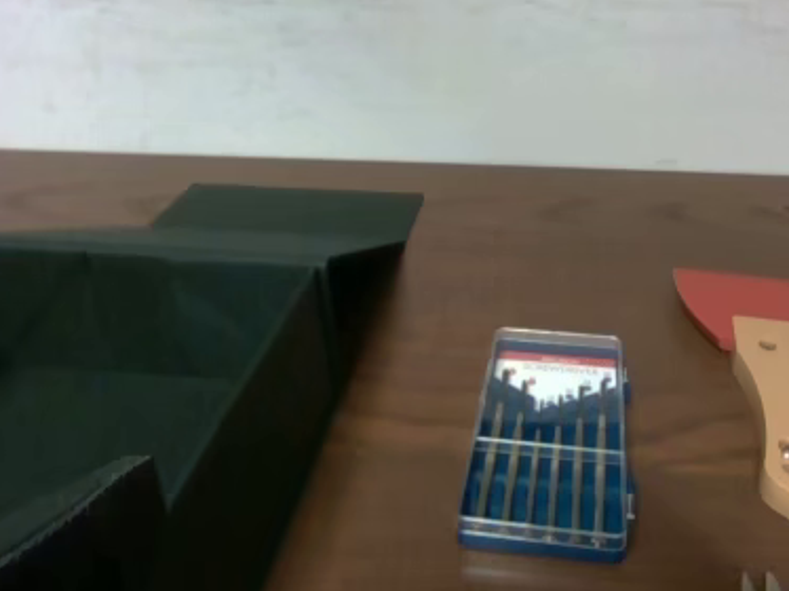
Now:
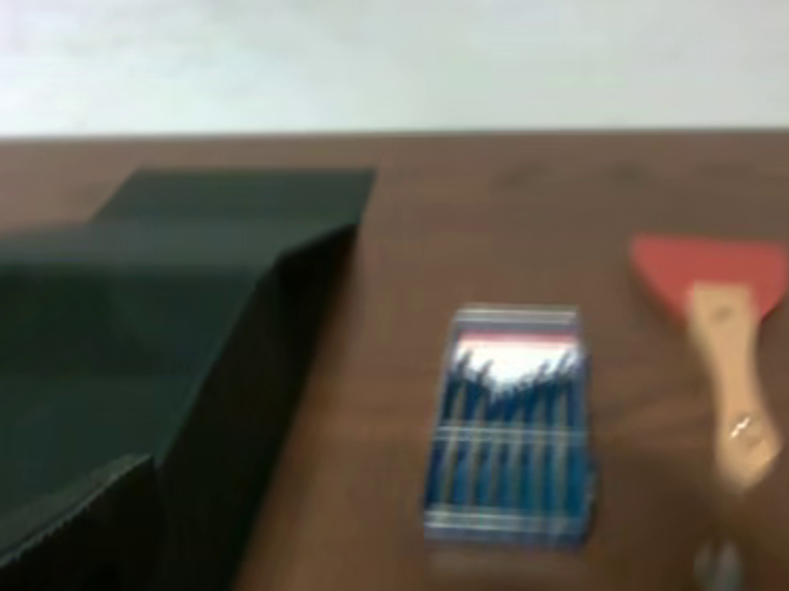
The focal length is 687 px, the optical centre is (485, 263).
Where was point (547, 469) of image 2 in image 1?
[586, 485]
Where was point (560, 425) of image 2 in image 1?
[599, 444]
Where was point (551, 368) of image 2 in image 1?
[592, 389]
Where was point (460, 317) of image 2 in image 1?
[503, 336]
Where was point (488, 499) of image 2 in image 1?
[525, 511]
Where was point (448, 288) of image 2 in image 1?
[491, 309]
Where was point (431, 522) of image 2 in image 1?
[467, 531]
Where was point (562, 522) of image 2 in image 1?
[599, 537]
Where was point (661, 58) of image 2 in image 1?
[709, 103]
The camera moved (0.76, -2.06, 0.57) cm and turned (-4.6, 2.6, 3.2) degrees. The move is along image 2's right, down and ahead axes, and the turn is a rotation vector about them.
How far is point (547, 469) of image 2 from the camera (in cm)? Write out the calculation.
In image 1: (586, 485)
Lens distortion: small
With the camera's turn undone = (586, 485) rotated by (4.6, -2.6, -3.2) degrees = (563, 420)
Shift in y = 420 − 469 = -49 px
Pixels from centre = 420 − 263 = 157 px
Depth = (focal length × move down − pixels from centre × move ahead) / shift = (687 × (-2.06) − 157 × 0.57) / (-49) = (-1415.22 − 89.49) / (-49) = -1504.71 / (-49) = 30.7 cm
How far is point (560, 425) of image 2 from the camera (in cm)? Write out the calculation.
In image 1: (599, 444)
Lens distortion: small
With the camera's turn undone = (599, 444) rotated by (4.6, -2.6, -3.2) degrees = (574, 380)
Shift in y = 380 − 425 = -45 px
Pixels from centre = 380 − 263 = 117 px
Depth = (focal length × move down − pixels from centre × move ahead) / shift = (687 × (-2.06) − 117 × 0.57) / (-45) = (-1415.22 − 66.69) / (-45) = -1481.91 / (-45) = 32.9 cm
